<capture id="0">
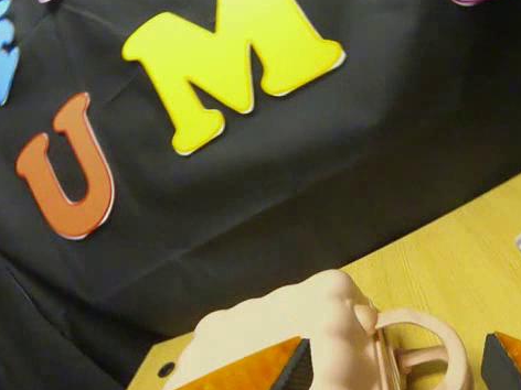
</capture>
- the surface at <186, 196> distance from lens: 63.0 centimetres.
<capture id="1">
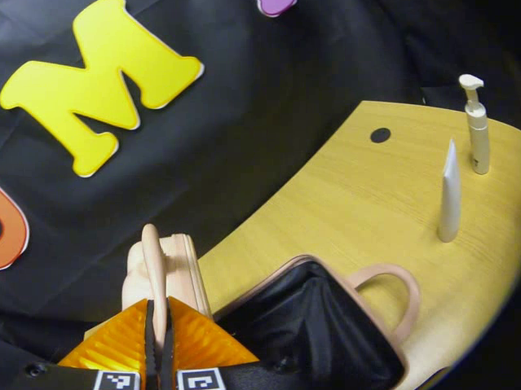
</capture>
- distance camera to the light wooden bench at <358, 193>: 50.9 centimetres.
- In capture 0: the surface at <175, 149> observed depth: 60.4 centimetres.
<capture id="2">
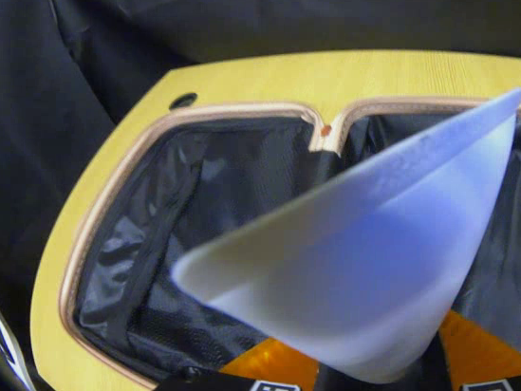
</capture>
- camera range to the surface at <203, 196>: 28.1 centimetres.
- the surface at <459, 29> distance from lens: 32.0 centimetres.
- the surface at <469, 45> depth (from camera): 33.8 centimetres.
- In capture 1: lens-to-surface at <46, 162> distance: 35.8 centimetres.
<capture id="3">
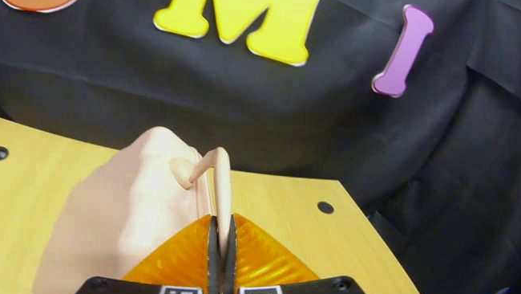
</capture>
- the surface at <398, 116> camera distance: 69.6 centimetres.
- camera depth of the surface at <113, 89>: 46.3 centimetres.
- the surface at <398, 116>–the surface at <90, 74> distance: 83.2 centimetres.
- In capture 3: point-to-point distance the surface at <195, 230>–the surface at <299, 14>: 49.2 centimetres.
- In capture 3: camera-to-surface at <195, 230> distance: 12.5 centimetres.
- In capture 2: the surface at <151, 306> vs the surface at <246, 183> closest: The surface at <151, 306>.
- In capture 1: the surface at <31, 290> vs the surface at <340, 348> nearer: The surface at <340, 348>.
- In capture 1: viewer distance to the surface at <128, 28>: 33.6 centimetres.
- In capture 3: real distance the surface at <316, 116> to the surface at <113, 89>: 47.9 centimetres.
